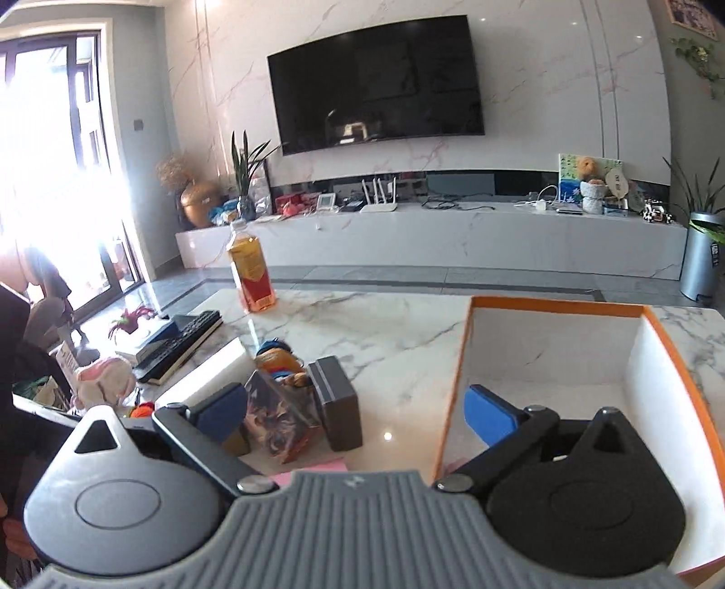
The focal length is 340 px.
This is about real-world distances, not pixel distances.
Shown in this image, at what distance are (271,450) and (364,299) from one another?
0.371 m

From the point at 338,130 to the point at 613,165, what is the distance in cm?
153.9

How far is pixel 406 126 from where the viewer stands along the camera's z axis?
1.597m

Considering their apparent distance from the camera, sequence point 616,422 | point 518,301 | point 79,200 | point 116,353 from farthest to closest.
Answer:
point 79,200 → point 116,353 → point 518,301 → point 616,422

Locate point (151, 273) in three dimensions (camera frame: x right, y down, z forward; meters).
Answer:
(-1.606, -0.252, 2.298)

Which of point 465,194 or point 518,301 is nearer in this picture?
point 518,301

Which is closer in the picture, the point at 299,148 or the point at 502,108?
the point at 502,108

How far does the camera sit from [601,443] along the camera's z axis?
67 mm

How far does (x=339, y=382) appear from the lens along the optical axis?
1.042ft

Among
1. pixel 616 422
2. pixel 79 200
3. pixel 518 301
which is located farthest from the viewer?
pixel 79 200

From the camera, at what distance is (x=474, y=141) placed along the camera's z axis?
1577 millimetres

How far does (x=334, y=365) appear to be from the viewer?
34.3cm

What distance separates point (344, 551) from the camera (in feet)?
0.131

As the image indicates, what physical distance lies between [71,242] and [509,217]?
2824 mm

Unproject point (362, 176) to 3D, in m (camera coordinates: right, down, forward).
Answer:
(0.033, -0.758, 1.899)

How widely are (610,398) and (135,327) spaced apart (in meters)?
0.915

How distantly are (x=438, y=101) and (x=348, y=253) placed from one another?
97.1 cm

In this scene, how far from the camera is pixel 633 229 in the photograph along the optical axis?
123.7cm

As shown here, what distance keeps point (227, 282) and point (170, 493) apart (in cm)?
210.4

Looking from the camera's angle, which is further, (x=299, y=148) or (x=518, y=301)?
(x=299, y=148)

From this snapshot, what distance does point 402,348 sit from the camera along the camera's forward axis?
1.560 ft

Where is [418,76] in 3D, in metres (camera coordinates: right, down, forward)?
(0.313, -1.169, 1.431)

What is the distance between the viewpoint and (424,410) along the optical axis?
0.362m
